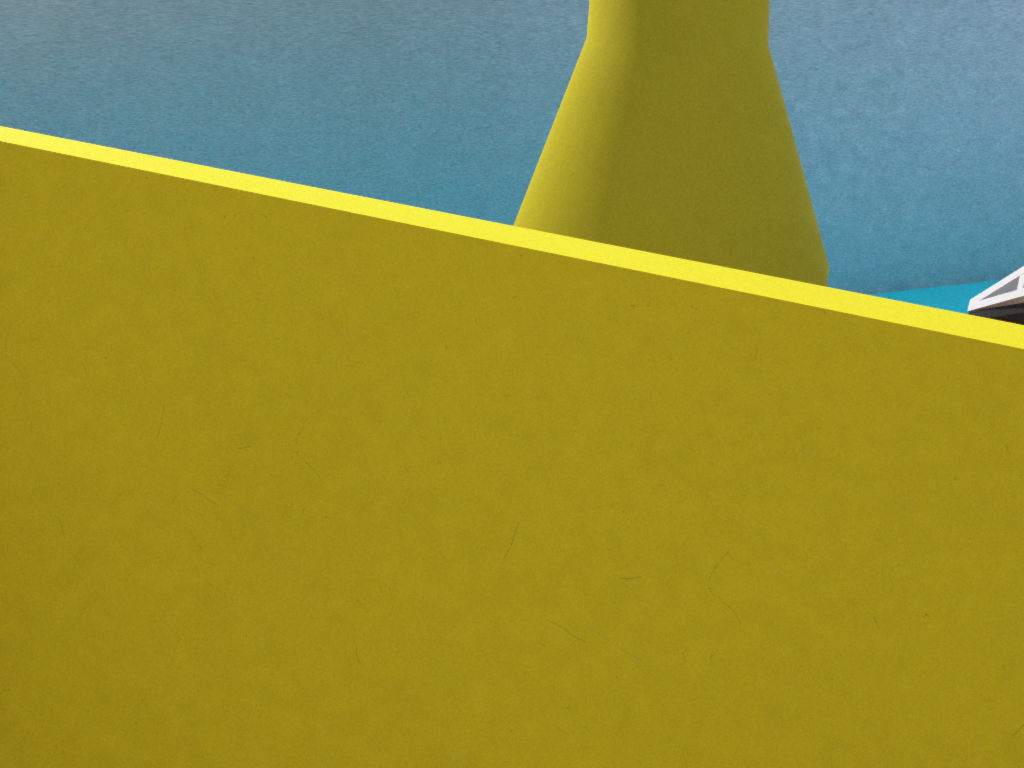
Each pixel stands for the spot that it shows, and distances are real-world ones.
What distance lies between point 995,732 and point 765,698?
2.4 centimetres

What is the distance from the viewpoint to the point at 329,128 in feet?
8.084

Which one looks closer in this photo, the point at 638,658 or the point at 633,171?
the point at 638,658

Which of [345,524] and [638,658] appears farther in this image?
[345,524]

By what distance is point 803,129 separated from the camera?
2825mm

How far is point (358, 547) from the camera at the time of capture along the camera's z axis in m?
0.179

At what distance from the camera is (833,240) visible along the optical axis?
9.640ft

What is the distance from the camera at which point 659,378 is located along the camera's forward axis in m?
0.147

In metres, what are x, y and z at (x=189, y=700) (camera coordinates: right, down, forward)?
(-0.046, 0.045, 0.209)

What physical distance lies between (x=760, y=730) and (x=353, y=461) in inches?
2.26

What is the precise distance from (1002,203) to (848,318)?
312.8 centimetres

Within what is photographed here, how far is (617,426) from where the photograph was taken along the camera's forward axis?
151mm

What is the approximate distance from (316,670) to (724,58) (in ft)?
0.404

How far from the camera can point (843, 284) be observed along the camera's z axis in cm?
298.4

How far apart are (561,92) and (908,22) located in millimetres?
741

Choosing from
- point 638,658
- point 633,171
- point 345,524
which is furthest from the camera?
point 633,171

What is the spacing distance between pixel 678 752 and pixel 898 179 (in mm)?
2929

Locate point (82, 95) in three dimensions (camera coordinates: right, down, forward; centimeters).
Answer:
(-67.2, -45.2, 229.4)

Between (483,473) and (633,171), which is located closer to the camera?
(483,473)

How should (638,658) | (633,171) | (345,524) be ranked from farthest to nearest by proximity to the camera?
(633,171), (345,524), (638,658)

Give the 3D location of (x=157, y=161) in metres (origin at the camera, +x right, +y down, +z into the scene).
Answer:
(-0.046, -0.029, 0.189)

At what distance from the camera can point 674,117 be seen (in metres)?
0.245

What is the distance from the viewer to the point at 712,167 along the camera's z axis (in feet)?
0.804
